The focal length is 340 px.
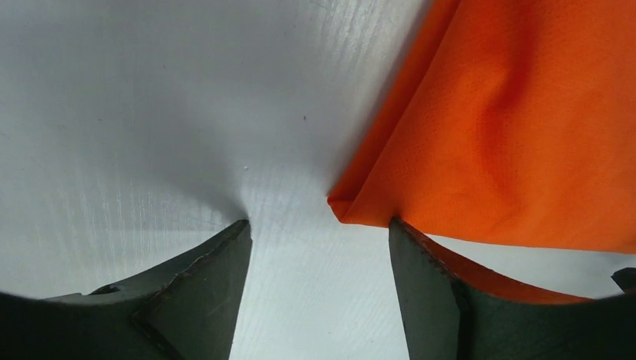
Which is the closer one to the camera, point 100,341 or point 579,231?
point 100,341

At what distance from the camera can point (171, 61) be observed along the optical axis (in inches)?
4.45

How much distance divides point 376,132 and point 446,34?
0.151ft

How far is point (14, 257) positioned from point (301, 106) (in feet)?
0.439

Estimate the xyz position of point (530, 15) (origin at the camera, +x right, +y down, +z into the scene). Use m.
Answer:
(0.074, -0.058, 0.116)

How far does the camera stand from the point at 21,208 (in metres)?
0.129

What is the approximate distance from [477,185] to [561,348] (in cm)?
12.3

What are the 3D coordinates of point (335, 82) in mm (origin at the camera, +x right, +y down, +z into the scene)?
(7, -38, 132)

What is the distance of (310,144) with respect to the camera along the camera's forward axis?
145mm

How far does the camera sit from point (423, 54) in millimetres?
127

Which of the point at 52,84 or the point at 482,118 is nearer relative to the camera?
the point at 52,84

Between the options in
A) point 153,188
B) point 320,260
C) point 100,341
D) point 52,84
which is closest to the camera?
point 100,341

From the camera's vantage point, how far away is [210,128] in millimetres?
130

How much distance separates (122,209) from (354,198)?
3.97 inches

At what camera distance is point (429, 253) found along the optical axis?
0.327 feet

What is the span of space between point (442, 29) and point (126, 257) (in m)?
0.166

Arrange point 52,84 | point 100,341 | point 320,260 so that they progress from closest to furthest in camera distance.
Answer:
1. point 100,341
2. point 52,84
3. point 320,260

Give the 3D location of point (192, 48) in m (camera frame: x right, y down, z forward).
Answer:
(-0.042, -0.043, 0.112)

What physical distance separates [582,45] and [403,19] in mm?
69

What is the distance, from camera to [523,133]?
0.472 ft

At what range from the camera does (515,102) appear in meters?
0.135

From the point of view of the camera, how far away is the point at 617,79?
13.6cm

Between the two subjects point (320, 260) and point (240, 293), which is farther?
point (320, 260)
